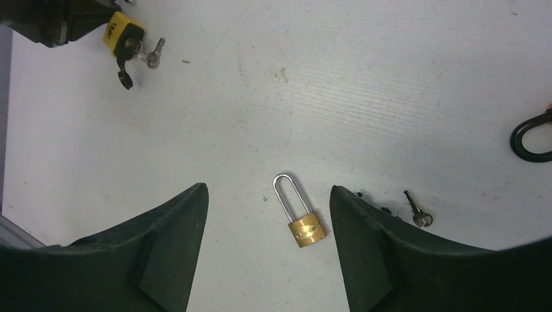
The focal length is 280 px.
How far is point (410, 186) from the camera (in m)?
0.24
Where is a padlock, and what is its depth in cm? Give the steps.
Location: (307, 229)
Endpoints: (279, 174), (313, 242)
Size in pixels = sqrt((313 - 279)^2 + (242 - 174)^2) = 76 px
Real size: about 7.5 cm
Distance = focal length * real size / size in pixels = 280 * 7.5 / 76 = 27.6 cm
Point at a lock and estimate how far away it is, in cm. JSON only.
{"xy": [125, 32], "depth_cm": 33.4}
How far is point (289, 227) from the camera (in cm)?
27.8
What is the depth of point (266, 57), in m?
0.29
